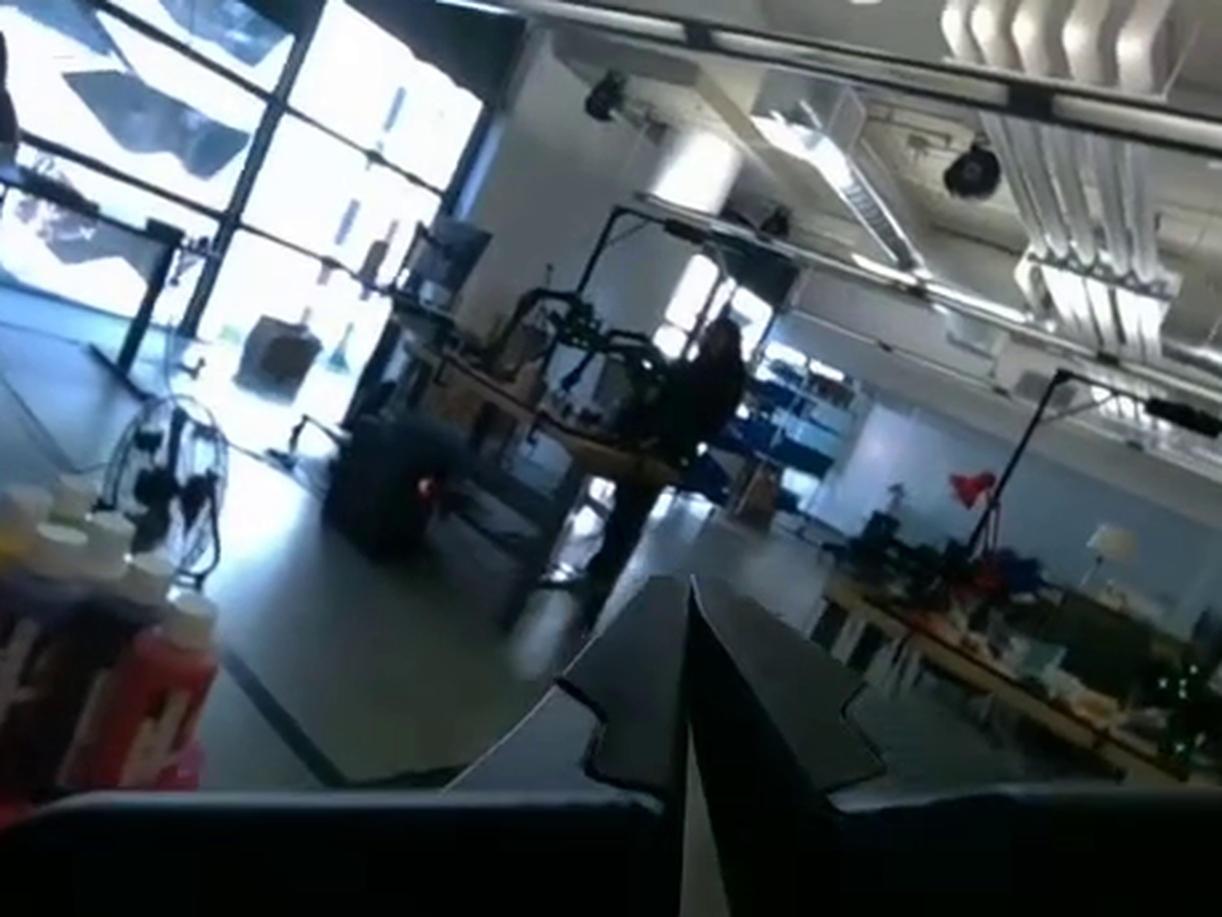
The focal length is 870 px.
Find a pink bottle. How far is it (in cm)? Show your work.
Location: (168, 668)
Endpoints: (118, 679), (200, 710)
Size in the image = √((200 - 118)² + (710 - 679)²) = 88 px
Actual size ≈ 4.8 cm
Distance = focal length × actual size / size in the image = 870 × 4.8 / 88 = 47.5 cm
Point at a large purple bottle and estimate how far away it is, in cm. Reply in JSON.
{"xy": [38, 586], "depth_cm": 49.3}
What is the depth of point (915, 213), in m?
5.12
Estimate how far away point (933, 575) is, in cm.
294.3
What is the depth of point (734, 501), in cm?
540.2
